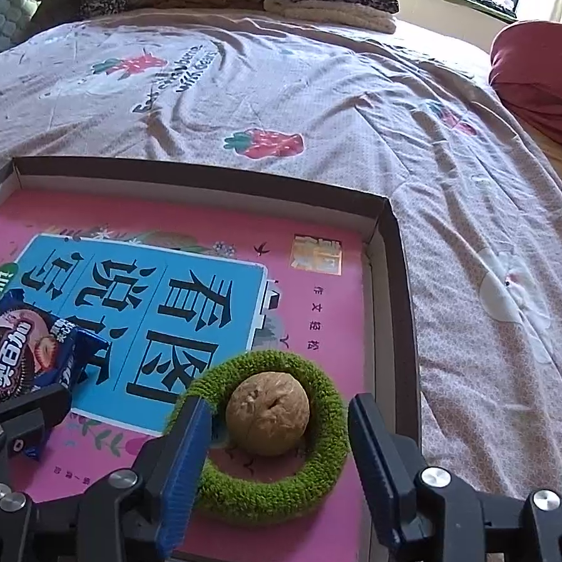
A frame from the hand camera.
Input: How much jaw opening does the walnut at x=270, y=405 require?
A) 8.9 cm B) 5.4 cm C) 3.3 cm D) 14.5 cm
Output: C)
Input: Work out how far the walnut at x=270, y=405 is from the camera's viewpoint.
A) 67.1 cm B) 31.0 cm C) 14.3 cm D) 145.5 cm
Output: C)
